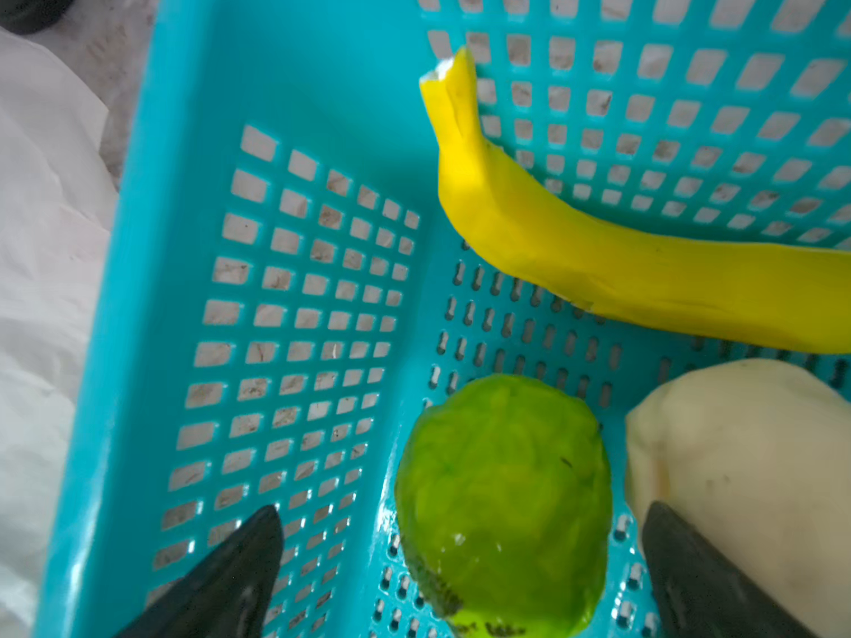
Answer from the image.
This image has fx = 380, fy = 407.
Name the object, the light green bumpy fruit near (503, 474) or the teal basket near (772, 110), that is farther from the gripper's fingertips. The teal basket
To get to the yellow banana near (798, 299), must the light green bumpy fruit near (503, 474) move right or left in the picture? Right
For the yellow banana near (798, 299) to reach the teal basket near (772, 110), which vertical direction in the image does it need to move? Up
With a forward move of 0.02 metres, do the fingertips end up beyond where they'd be level with the yellow banana near (798, 299)? True or false? False
